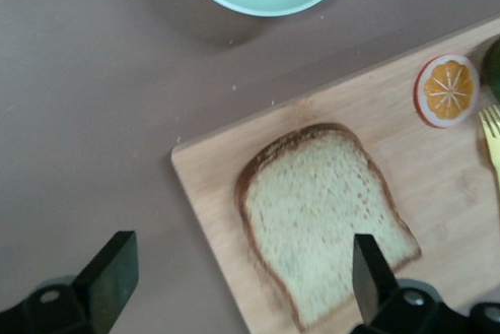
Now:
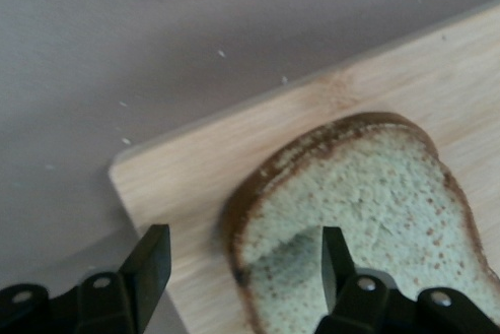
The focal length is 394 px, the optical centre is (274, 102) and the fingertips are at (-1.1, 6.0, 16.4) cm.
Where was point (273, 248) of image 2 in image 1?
[264, 201]
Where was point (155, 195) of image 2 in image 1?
[197, 171]
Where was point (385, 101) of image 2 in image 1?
[334, 116]
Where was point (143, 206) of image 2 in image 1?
[189, 177]
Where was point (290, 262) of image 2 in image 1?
[274, 210]
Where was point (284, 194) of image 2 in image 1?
[269, 171]
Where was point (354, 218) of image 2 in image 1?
[312, 186]
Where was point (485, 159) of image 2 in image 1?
[402, 152]
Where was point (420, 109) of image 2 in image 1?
[357, 120]
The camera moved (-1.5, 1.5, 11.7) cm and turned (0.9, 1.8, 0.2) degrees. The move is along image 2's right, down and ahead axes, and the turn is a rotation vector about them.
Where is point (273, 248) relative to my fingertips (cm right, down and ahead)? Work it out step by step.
Same point in image 1: (264, 201)
Lens distortion: small
Corrected for the turn = (264, 201) rotated by (-0.9, -1.8, -0.2) degrees = (252, 208)
Parallax in y = 208 - 248 = -40 px
Pixels from centre = 208 - 102 = 106 px
Depth = (focal length * move down - pixels from centre * move ahead) / parallax = (394 * 1.5 - 106 * 11.7) / (-40) = (591 - 1240.2) / (-40) = -649.2 / (-40) = 16.2 cm
Right of the camera = (x - centre x) * depth / focal length = (273 - 274) * 16.2 / 394 = 0.0 cm
Down from the camera = (y - centre y) * depth / focal length = (248 - 102) * 16.2 / 394 = 6.0 cm
From the fingertips = (right, down, depth) - fingertips = (0.0, 6.0, 16.2) - (-1.1, 6.0, 16.4) = (1.1, 0.0, -0.2) cm
Between the fingers? yes
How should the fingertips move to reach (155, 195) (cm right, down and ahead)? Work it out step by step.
Same point in image 1: (197, 171)
Lens distortion: small
Corrected for the turn = (197, 171) rotated by (-0.9, -1.8, -0.2) degrees = (184, 178)
Parallax in x = 184 - 155 = 29 px
Pixels from centre = 184 - 274 = -90 px
Depth = (focal length * move right - pixels from centre * move ahead) / parallax = (394 * (-1.5) - (-90) * 11.7) / 29 = (-591 - (-1053)) / 29 = 462 / 29 = 15.9 cm
Right of the camera = (x - centre x) * depth / focal length = (155 - 274) * 15.9 / 394 = -4.8 cm
Down from the camera = (y - centre y) * depth / focal length = (195 - 102) * 15.9 / 394 = 3.8 cm
From the fingertips = (right, down, depth) - fingertips = (-4.8, 3.8, 15.9) - (-1.1, 6.0, 16.4) = (-3.7, -2.2, -0.5) cm
Between the fingers? no
